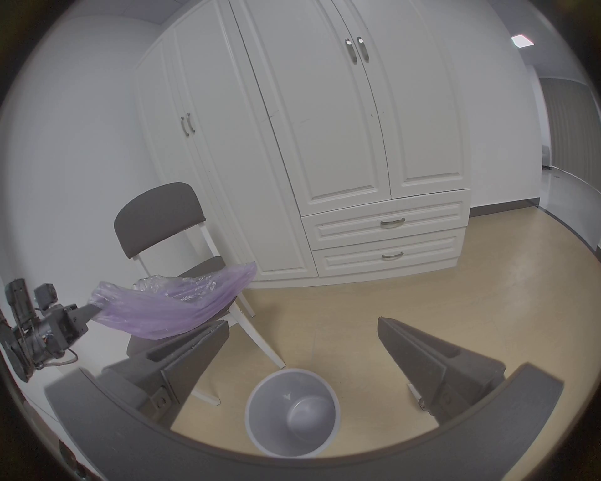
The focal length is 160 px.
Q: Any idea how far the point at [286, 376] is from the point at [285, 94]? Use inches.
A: 36.4 inches
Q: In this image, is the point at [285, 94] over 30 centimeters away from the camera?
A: yep
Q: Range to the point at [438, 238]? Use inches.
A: 24.9 inches
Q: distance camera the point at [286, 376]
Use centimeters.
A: 35.6 centimeters
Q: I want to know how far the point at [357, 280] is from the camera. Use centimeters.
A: 86.9 centimeters
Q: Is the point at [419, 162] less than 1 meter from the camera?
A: yep
